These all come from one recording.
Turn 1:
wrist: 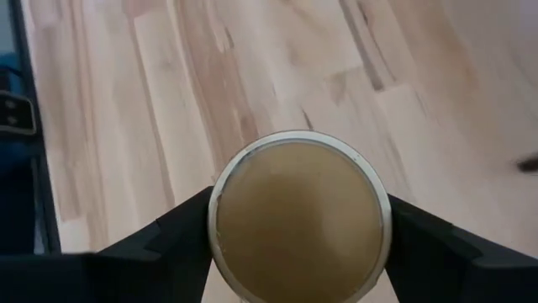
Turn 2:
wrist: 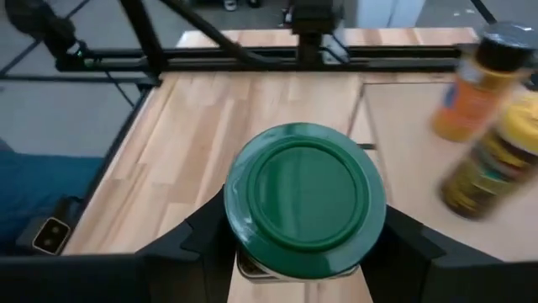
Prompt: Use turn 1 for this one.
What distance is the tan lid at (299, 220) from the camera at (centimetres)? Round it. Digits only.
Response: 8

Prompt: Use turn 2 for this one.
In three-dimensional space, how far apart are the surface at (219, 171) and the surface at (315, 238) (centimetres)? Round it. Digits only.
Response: 42

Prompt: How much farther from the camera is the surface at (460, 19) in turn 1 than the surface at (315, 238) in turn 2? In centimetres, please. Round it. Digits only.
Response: 19

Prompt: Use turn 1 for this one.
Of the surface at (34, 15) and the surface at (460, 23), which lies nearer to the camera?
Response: surface at (460, 23)

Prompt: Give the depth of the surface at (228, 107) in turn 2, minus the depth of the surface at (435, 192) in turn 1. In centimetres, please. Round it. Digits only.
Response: 33

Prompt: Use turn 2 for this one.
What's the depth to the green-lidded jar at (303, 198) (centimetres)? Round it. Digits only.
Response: 7

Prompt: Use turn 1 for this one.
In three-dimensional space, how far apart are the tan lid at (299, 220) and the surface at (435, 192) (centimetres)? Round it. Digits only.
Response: 21

